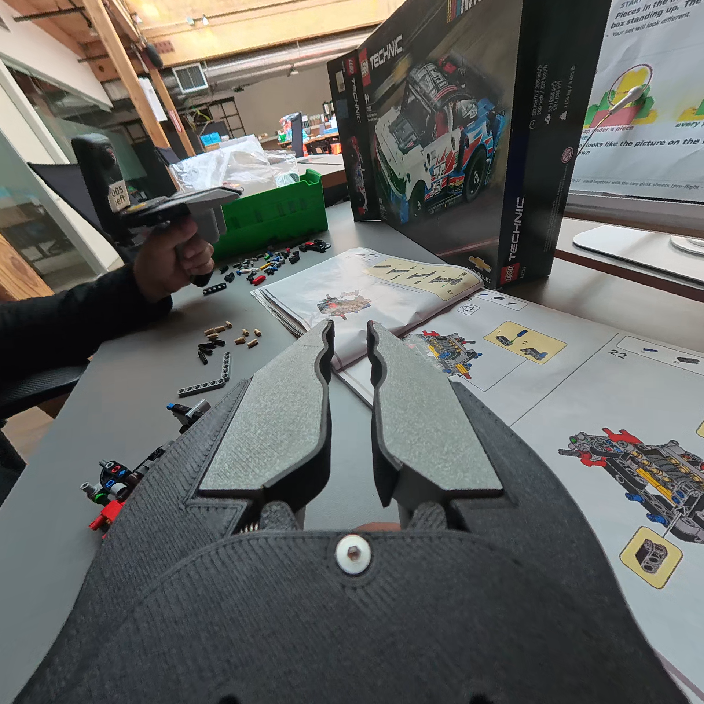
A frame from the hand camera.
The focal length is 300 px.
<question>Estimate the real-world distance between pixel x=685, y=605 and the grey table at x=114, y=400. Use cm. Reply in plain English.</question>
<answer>approx 42.6 centimetres</answer>
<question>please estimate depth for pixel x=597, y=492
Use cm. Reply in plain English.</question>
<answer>15.1 centimetres from the camera.</answer>
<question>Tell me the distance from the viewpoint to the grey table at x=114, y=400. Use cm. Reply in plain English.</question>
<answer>About 30.8 centimetres.</answer>
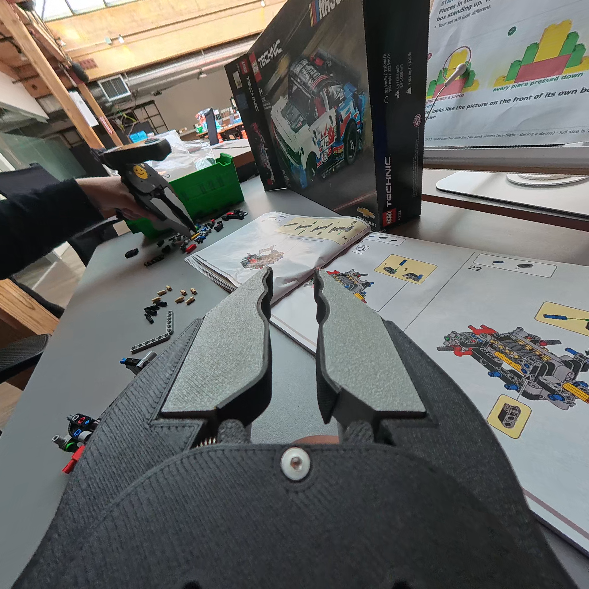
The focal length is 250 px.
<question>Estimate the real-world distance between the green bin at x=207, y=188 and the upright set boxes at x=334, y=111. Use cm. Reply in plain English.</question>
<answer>approx 39.1 centimetres</answer>
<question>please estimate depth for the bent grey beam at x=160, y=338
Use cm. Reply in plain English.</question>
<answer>29.1 centimetres from the camera.</answer>
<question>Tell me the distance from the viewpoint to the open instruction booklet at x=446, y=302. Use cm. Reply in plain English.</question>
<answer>About 21.1 centimetres.</answer>
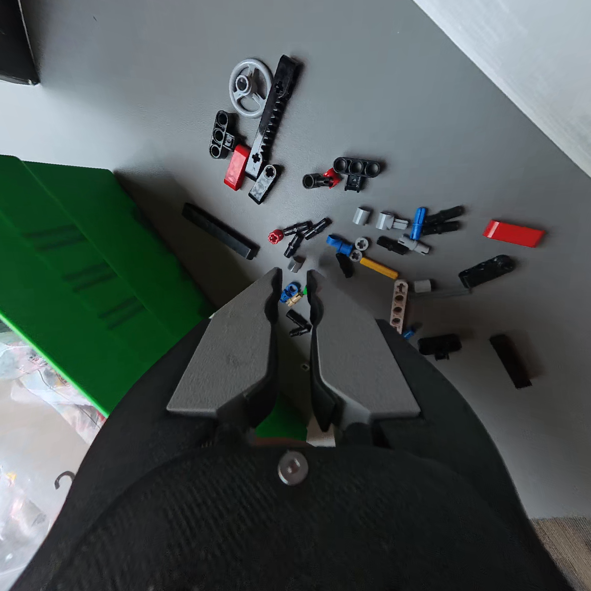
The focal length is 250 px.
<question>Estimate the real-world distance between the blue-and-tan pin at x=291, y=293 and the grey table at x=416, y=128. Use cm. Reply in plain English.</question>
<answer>approx 11.1 centimetres</answer>
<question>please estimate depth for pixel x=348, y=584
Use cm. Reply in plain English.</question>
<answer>3.7 centimetres from the camera.</answer>
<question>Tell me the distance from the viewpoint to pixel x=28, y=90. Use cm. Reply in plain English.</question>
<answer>About 16.1 centimetres.</answer>
